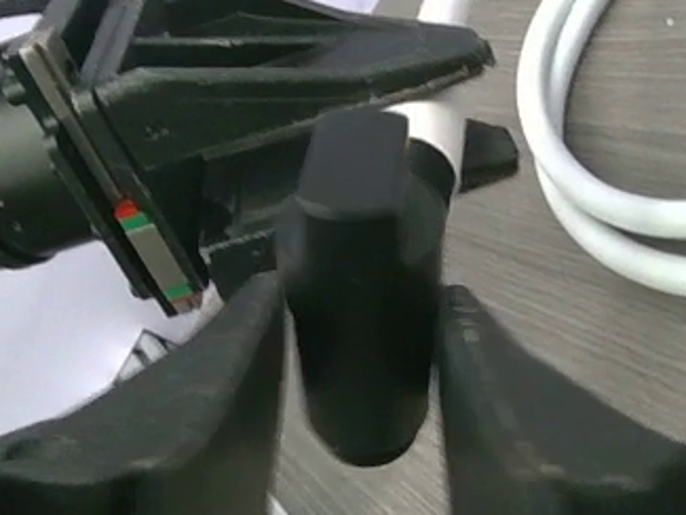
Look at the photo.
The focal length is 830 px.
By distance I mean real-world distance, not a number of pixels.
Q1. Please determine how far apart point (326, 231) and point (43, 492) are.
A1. 68 millimetres.

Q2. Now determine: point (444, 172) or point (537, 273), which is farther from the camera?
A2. Point (537, 273).

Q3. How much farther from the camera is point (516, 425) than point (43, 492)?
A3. 36 millimetres.

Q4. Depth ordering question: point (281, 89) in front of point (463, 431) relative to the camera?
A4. No.

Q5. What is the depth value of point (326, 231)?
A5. 111 millimetres.

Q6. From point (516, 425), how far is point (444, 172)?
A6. 93 millimetres.

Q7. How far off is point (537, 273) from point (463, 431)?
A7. 257 millimetres.

